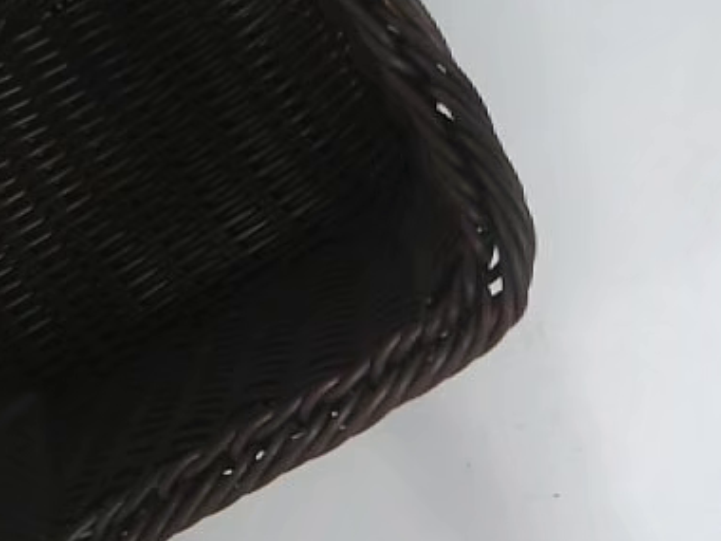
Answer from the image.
Point (463, 152) is how far from the camera? In m, please. Answer in JSON.
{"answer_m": 0.206}
Need depth of point (596, 105) from the camera. In m, please. Answer in JSON.
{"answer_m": 0.290}
Between point (463, 152) and point (596, 105), how far is it? In m, please. Answer in JSON.
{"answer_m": 0.101}
Answer this for the image: point (429, 128) closer to the camera than point (27, 107)? Answer in JSON.
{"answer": true}
How far is point (429, 128) from point (95, 31)? In m, please. Answer in JSON.
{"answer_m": 0.152}
which one is more distant point (95, 31) or point (412, 50)
Answer in JSON.
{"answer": "point (95, 31)"}
How far off is point (365, 245) from whoever took this picture? In m, please. Answer in JSON.
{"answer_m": 0.302}
